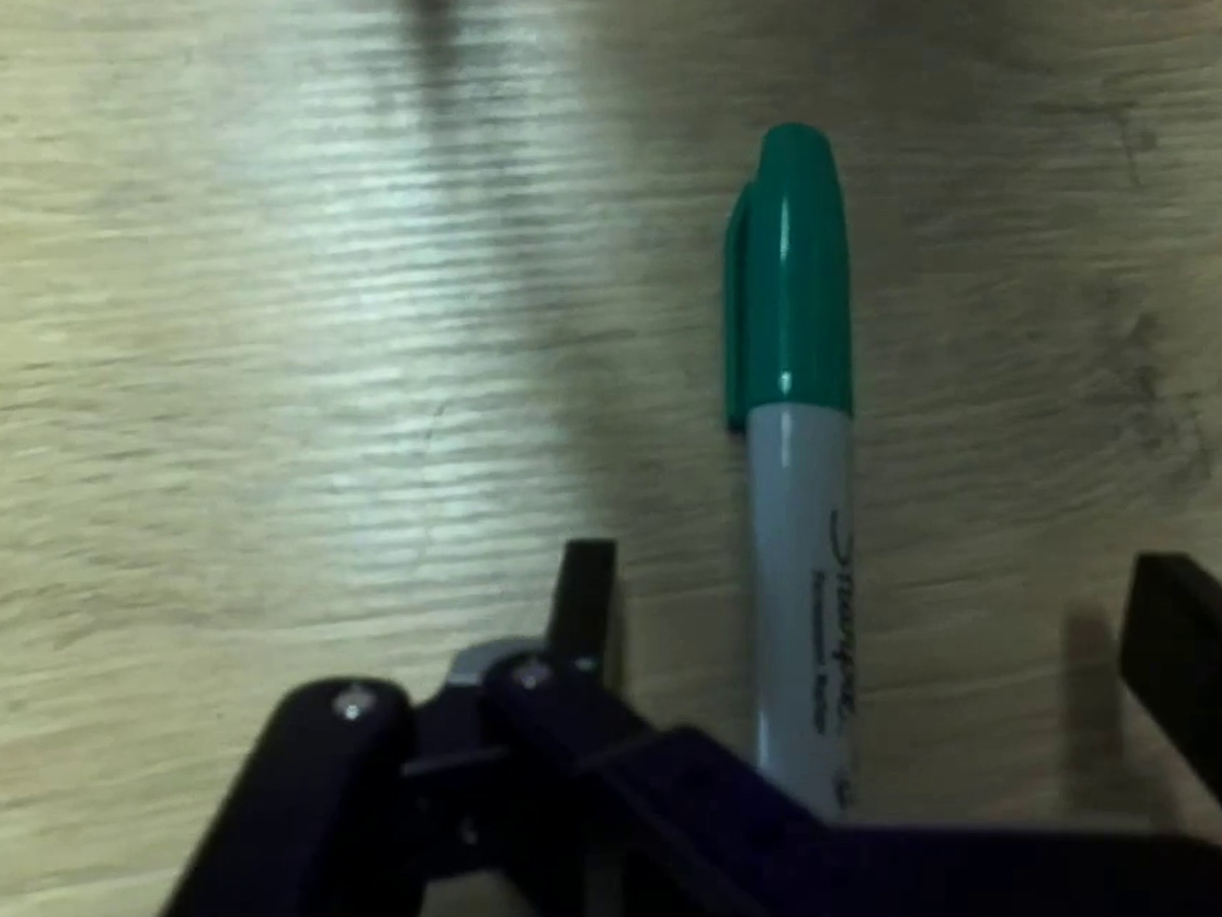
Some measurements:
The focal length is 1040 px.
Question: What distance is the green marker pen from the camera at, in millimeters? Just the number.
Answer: 172

